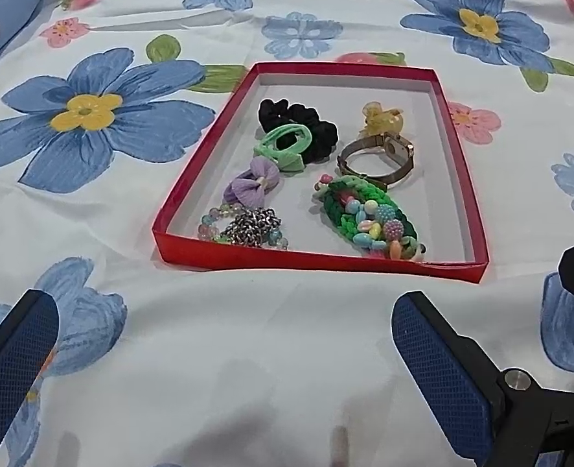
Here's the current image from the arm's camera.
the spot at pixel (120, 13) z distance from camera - 51.8 centimeters.
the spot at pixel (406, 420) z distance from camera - 15.8 centimeters.
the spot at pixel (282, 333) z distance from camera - 18.4 centimeters.
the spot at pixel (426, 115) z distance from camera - 39.0 centimeters.
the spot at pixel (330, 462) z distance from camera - 14.6 centimeters.
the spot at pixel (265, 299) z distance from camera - 19.6 centimeters.
